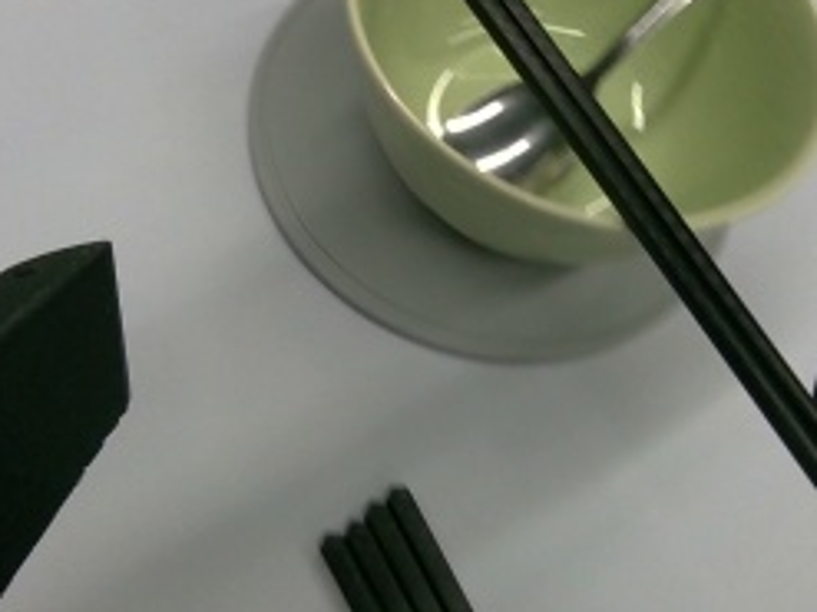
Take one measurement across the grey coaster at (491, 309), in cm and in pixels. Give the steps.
Actual size ≈ 13.4 cm
Opposite edges: (259, 59), (576, 355)
Size in the image = sqrt((576 - 259)^2 + (355 - 59)^2) = 434 px
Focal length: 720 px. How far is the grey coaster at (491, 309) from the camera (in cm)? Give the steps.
Distance = focal length * actual size / size in the image = 720 * 13.4 / 434 = 22.2 cm
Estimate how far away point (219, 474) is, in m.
0.178
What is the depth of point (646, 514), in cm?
18.9
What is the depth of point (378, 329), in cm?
20.1
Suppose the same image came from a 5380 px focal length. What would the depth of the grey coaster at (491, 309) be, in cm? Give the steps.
Distance = focal length * actual size / size in the image = 5380 * 13.4 / 434 = 166.1 cm
